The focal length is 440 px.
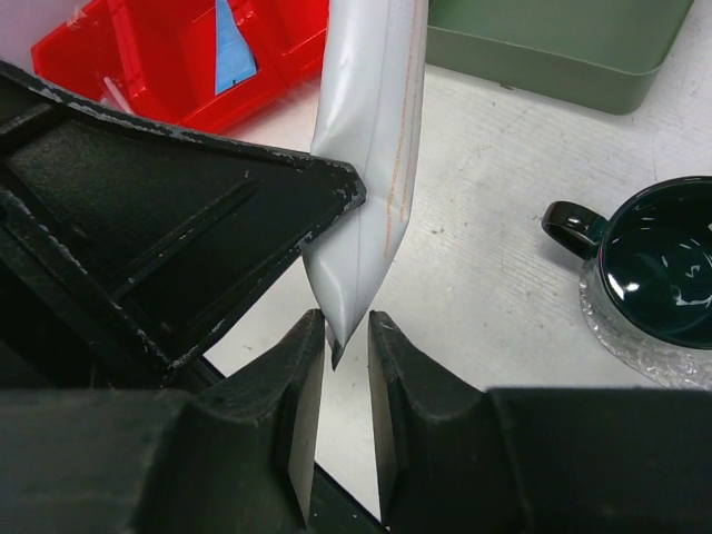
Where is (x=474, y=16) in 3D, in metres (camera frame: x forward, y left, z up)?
(0.371, -0.103, 0.214)

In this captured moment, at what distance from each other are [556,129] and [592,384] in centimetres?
19.0

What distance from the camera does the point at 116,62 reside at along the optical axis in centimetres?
49.5

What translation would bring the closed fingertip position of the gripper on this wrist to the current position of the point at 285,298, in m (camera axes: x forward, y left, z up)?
(0.248, 0.059, -0.011)

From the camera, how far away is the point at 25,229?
86mm

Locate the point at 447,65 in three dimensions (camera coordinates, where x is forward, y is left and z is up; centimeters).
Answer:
(36.7, -7.9, 16.9)

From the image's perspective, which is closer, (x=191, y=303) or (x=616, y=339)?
(x=191, y=303)

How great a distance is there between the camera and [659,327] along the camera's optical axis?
0.922 feet

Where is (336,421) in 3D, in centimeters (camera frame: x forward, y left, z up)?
(36.2, 1.4, -12.9)

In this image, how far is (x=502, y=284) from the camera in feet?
1.087

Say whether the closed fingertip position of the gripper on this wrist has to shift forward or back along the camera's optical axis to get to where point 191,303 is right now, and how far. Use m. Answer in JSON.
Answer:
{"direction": "back", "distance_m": 0.037}

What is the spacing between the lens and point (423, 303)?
0.351 meters

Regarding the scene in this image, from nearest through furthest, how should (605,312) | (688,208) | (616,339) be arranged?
(688,208) < (605,312) < (616,339)

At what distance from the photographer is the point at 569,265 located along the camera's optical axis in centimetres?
31.7

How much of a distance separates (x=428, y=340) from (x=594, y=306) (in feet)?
0.395

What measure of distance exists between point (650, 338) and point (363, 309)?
17.2 cm

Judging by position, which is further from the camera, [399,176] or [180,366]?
[399,176]

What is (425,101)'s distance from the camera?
0.378 m

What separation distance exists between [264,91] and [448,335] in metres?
0.272

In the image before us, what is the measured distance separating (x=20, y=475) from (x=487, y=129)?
1.218 ft

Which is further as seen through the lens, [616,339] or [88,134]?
[616,339]

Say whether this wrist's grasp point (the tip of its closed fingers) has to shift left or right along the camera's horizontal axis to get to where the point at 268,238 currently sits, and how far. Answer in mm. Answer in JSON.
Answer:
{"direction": "left", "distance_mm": 21}

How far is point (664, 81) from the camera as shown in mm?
312

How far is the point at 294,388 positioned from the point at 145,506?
0.053m

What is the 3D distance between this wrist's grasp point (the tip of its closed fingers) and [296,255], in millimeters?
35

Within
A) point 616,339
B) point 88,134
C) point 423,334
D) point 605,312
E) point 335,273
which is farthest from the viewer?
point 423,334

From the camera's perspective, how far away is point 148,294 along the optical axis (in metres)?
0.107
